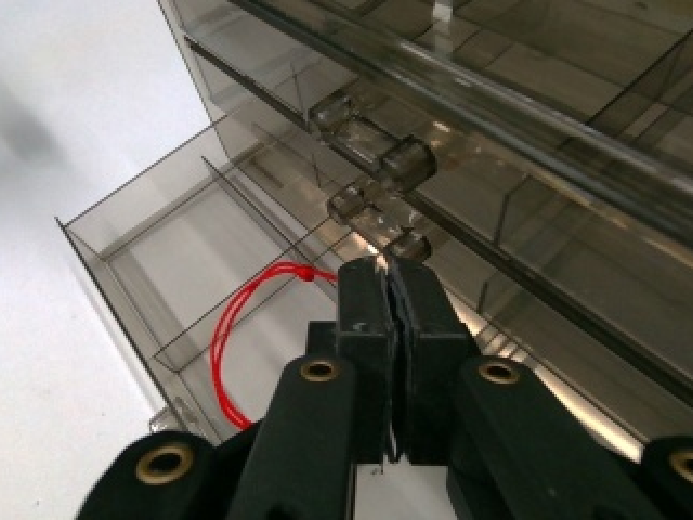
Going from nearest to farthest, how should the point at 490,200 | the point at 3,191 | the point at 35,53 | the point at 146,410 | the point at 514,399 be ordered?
the point at 514,399 → the point at 490,200 → the point at 146,410 → the point at 3,191 → the point at 35,53

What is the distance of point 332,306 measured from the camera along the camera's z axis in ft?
0.613

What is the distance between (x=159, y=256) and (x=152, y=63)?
0.160 metres

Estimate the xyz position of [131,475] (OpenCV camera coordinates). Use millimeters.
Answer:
(-24, 24, 52)

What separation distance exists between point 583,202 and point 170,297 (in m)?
0.169

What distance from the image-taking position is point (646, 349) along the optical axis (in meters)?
0.091

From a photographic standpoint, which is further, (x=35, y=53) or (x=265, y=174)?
(x=35, y=53)

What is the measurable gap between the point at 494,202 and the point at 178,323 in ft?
0.469

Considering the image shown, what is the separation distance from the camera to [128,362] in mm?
187

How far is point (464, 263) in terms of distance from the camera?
0.125 meters

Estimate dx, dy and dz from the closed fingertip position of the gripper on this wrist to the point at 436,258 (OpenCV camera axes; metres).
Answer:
(0.019, -0.007, 0.022)

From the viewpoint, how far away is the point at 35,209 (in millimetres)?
244

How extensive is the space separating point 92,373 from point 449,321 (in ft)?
0.545

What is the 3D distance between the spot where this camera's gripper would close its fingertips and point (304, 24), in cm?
6.6

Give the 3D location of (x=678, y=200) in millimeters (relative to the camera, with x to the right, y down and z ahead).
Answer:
(49, -9, 71)

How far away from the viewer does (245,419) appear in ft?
0.544

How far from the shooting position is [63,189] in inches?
9.80

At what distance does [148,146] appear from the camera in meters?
0.259

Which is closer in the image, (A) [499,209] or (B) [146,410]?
(A) [499,209]

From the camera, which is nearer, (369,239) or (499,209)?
(499,209)

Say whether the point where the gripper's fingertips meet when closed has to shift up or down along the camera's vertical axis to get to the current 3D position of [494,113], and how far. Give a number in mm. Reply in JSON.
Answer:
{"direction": "up", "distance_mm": 33}

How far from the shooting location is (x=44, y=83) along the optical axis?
0.311 meters

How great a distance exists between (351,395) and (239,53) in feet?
0.417

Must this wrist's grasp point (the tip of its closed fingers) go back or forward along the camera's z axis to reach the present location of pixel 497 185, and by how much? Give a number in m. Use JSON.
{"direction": "back", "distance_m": 0.018}

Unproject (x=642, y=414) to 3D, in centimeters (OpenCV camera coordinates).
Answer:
(5.6, 2.9, 9.0)

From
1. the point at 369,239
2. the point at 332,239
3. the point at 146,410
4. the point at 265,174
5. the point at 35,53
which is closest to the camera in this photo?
the point at 369,239
